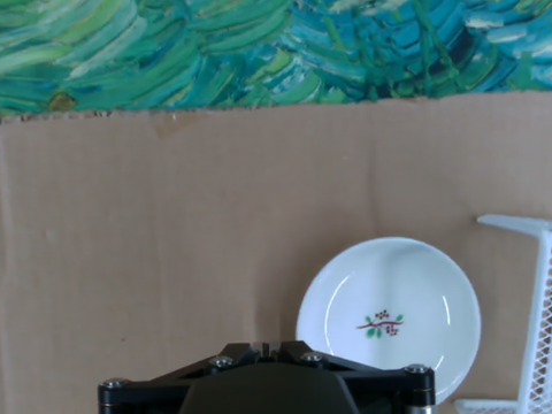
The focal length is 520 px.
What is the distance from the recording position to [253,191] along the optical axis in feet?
0.94

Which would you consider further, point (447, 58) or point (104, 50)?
point (447, 58)

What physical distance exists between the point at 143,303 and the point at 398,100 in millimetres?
181

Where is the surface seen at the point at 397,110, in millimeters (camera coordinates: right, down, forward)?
(68, -54, 293)

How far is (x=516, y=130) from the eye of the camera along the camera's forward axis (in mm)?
301

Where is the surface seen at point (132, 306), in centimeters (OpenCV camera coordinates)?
(-7.9, 5.5, 28.4)

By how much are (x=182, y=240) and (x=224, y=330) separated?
0.185 feet

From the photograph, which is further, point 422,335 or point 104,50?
point 422,335

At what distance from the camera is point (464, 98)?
0.974 feet

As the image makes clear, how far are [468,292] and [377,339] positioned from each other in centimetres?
5.6

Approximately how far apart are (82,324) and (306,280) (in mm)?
125

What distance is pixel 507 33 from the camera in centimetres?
29.9

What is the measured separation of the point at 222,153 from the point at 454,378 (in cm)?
18.1

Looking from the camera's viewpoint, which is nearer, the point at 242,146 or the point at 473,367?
the point at 242,146

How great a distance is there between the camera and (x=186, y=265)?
28.6 centimetres

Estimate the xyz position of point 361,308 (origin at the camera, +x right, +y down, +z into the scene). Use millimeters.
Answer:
(48, 57, 291)

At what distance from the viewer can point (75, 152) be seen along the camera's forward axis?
0.27 m

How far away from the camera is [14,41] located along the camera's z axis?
269mm

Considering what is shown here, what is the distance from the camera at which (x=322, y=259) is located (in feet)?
0.97

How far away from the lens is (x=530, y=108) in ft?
0.99

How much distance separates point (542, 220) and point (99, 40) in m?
0.26
